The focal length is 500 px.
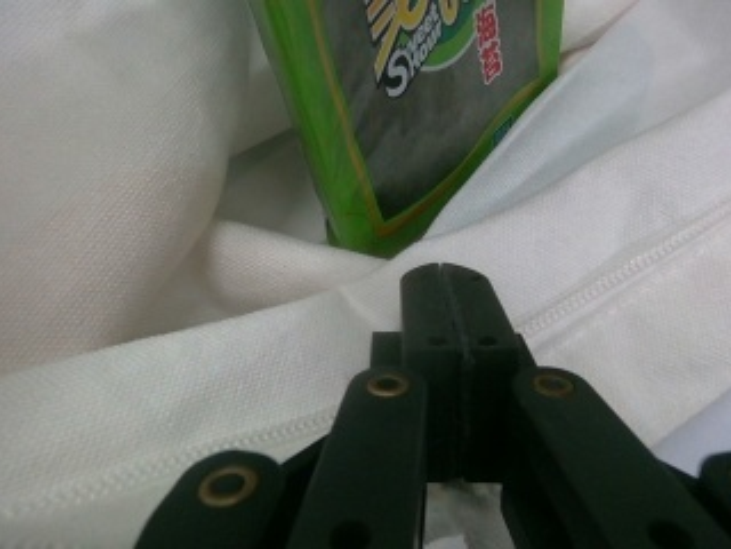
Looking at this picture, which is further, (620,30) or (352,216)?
(620,30)

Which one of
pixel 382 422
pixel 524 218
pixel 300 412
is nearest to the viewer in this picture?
pixel 382 422

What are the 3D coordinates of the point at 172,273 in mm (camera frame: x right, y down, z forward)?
(-43, 0, 114)

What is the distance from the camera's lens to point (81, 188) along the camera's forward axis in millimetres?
107

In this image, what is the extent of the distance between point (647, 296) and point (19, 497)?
128 mm

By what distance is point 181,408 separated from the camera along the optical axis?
93mm

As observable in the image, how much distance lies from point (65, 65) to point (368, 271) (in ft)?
0.244

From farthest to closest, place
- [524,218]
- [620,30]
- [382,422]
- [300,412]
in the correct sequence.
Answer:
1. [620,30]
2. [524,218]
3. [300,412]
4. [382,422]

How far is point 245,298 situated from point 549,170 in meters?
0.090

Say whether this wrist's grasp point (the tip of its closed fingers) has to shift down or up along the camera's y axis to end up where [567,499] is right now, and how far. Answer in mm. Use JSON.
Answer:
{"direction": "down", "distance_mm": 18}

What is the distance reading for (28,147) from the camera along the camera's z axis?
102 millimetres

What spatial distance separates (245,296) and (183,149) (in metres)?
0.036

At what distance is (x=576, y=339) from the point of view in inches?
3.85

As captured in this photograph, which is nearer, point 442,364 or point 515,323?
point 442,364

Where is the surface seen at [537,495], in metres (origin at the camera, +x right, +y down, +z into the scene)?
(0.023, 0.029, 0.064)

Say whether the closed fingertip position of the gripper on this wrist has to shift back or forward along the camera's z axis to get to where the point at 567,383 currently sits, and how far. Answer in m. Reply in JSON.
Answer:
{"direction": "back", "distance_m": 0.043}

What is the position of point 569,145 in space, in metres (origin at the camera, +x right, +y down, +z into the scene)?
(0.062, -0.039, 0.146)

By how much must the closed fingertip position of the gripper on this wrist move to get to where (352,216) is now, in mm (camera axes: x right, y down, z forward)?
(-19, -21, 1)

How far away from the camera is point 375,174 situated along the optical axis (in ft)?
0.412

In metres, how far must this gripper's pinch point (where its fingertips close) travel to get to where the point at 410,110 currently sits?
0.051

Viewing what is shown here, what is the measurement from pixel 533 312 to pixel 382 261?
35 mm

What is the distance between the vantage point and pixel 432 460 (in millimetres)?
77

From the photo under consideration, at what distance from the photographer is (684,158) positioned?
0.430 ft

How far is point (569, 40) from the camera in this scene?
17.7 centimetres

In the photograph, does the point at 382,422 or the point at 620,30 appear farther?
the point at 620,30

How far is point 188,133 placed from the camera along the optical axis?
0.116m

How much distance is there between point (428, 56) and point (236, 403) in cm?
9.3
